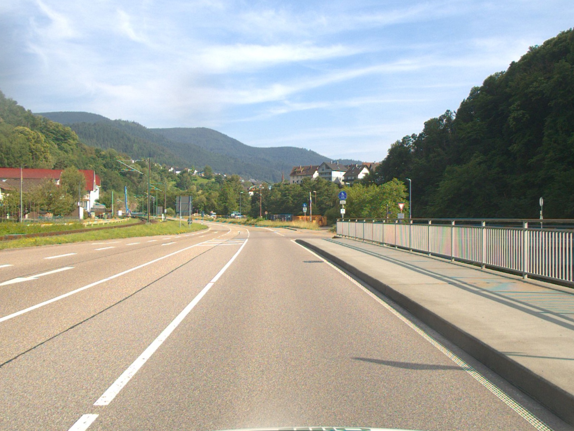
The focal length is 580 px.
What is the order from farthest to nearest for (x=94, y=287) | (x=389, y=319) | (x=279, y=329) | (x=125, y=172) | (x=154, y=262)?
(x=125, y=172) > (x=154, y=262) > (x=94, y=287) > (x=389, y=319) > (x=279, y=329)

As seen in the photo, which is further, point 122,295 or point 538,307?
point 122,295

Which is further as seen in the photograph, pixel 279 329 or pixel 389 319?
pixel 389 319

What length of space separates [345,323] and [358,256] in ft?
37.2

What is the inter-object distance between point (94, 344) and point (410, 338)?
3.82 meters

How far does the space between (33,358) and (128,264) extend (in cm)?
1232

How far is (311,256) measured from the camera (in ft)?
74.8

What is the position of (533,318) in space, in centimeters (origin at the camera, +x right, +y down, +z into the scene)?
(320, 128, 750)

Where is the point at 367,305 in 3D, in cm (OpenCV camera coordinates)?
(139, 149, 1006)

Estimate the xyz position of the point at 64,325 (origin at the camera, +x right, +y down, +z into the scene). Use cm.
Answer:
(-302, 143, 789)

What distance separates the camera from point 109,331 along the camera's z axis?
25.0 ft

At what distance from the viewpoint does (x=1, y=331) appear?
7.48m

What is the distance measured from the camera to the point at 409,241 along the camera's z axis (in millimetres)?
21993

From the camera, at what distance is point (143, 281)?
13.7 m

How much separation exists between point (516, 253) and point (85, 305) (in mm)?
8915

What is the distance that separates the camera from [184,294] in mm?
11291

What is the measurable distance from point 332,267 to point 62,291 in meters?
8.76

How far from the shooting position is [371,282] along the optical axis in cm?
1326

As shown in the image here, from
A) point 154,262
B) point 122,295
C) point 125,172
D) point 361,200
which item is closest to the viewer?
point 122,295

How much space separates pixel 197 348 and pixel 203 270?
9.81 meters

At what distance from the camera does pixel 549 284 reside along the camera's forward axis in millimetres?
10799

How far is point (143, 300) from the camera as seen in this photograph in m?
10.5

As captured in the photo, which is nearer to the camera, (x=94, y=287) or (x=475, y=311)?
(x=475, y=311)
